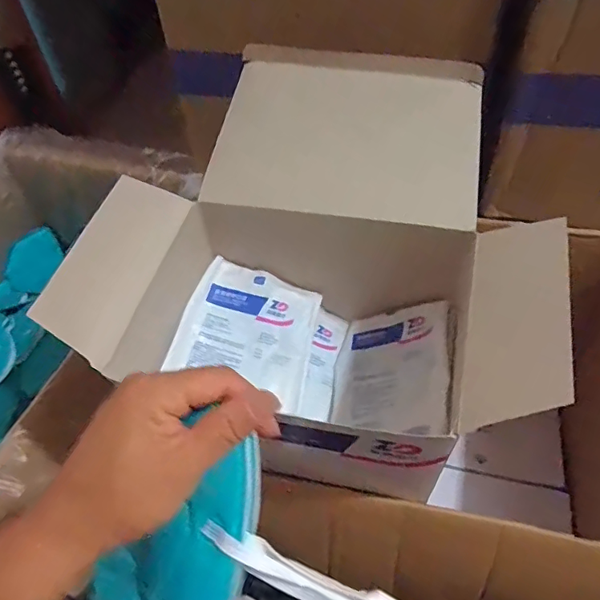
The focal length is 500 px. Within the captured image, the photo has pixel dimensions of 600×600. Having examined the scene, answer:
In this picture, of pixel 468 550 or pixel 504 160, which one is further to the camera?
pixel 504 160

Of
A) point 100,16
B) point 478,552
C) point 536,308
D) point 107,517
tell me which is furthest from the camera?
point 100,16

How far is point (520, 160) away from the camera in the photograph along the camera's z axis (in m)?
0.625

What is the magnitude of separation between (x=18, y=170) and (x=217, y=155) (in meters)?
0.607

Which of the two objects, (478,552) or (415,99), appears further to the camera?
(415,99)

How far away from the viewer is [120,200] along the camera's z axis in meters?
0.448

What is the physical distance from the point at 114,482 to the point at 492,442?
0.761m

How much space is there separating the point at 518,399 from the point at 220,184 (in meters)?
0.334

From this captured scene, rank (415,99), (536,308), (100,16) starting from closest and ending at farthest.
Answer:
(536,308) → (415,99) → (100,16)

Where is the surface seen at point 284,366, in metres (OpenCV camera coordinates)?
(-0.016, 0.068, 0.504)

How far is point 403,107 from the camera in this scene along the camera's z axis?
1.729 ft

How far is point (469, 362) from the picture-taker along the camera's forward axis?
1.188 ft

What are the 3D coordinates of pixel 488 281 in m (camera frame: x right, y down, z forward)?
(0.148, -0.015, 0.390)

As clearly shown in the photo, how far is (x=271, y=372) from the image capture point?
0.500m

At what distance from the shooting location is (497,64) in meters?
0.574

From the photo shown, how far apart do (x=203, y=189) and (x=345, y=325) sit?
222 millimetres

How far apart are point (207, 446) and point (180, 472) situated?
0.053ft

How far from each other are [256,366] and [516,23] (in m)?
0.460

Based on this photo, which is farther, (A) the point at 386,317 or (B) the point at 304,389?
(A) the point at 386,317

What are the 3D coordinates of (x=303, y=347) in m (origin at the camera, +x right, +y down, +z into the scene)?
(0.004, 0.049, 0.515)

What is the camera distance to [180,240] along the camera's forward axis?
46.4 centimetres

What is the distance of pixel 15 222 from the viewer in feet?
3.097

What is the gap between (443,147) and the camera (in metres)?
0.515
